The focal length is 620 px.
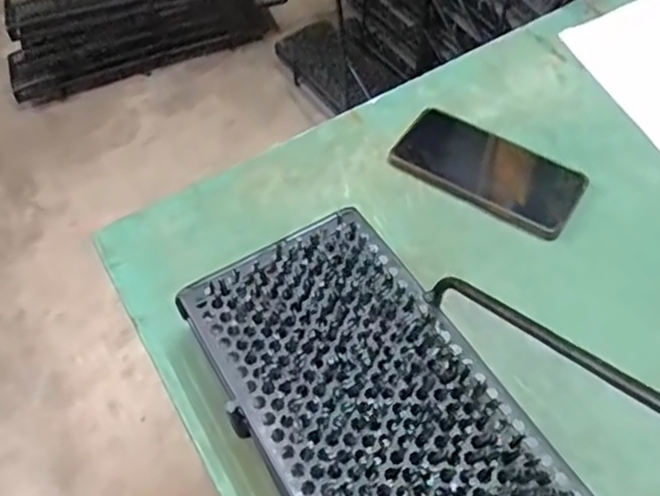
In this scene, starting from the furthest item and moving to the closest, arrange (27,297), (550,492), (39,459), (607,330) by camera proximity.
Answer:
(27,297) → (39,459) → (607,330) → (550,492)

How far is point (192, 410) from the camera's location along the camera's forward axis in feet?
1.478

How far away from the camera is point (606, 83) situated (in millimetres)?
617

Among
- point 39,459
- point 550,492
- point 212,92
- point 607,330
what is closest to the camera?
point 550,492

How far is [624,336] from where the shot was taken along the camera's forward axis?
48.9 centimetres

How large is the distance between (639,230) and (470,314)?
0.570 ft

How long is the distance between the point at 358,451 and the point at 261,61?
1334 mm

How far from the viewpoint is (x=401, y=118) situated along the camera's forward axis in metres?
0.592

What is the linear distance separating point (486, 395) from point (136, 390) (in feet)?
2.861

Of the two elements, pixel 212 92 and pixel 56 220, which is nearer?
pixel 56 220

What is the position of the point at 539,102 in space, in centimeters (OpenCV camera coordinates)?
(20.4, -14.1, 60.8)

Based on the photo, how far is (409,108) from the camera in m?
0.597

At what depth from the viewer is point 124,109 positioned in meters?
1.526

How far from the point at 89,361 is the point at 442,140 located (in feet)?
2.772

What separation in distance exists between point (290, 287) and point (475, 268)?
17.2cm

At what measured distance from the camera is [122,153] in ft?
4.560

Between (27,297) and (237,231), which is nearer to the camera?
(237,231)

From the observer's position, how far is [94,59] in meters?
1.503

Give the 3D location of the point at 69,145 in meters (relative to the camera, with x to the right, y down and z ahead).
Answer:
(-0.624, -0.245, 1.497)

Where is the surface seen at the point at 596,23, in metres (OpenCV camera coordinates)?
(0.278, -0.234, 0.655)

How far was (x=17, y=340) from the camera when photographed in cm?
117.5

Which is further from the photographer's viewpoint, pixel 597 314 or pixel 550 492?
pixel 597 314

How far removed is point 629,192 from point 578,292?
0.353 ft
